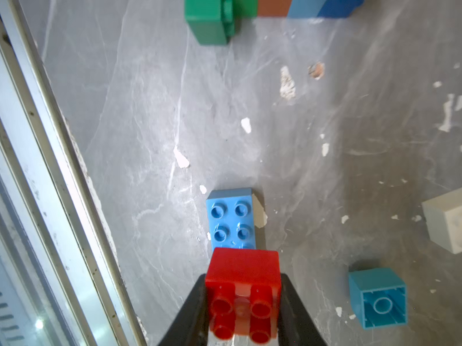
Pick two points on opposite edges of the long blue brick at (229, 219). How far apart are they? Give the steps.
Actual size ≈ 3.2 cm
Edges: (208, 220), (253, 218)
Size in pixels = √((253 − 208)² + (220 − 218)²) = 45 px
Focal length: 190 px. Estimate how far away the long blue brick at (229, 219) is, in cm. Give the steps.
Depth = focal length × actual size ÷ size in pixels = 190 × 3.2 ÷ 45 = 13.5 cm
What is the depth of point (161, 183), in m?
0.153
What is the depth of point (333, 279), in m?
0.165
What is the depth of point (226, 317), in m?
0.083
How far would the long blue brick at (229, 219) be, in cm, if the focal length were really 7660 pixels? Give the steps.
Depth = focal length × actual size ÷ size in pixels = 7660 × 3.2 ÷ 45 = 544.7 cm
